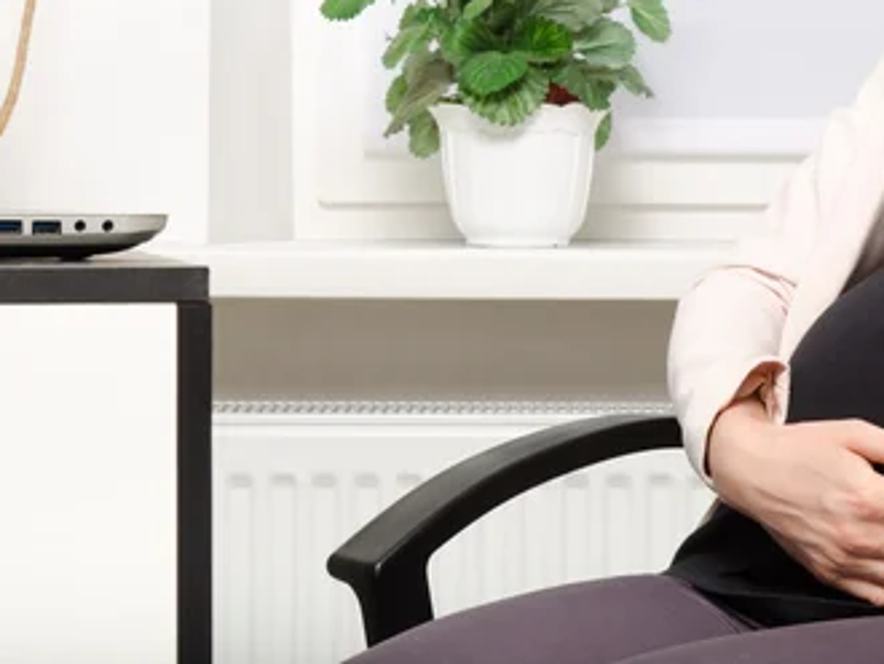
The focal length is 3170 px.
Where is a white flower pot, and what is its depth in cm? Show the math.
Pixel: (518, 175)
Edge pixels: (443, 178), (590, 170)
Size in the image = √((590 − 443)² + (178 − 170)²) = 147 px
True size ≈ 12.8 cm
Distance = focal length × true size / size in the image = 3170 × 12.8 / 147 = 276.0 cm
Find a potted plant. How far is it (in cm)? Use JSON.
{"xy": [507, 57], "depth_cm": 268.8}
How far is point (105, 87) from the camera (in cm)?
278.8
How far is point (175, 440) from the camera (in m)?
2.178
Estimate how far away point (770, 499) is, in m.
1.949
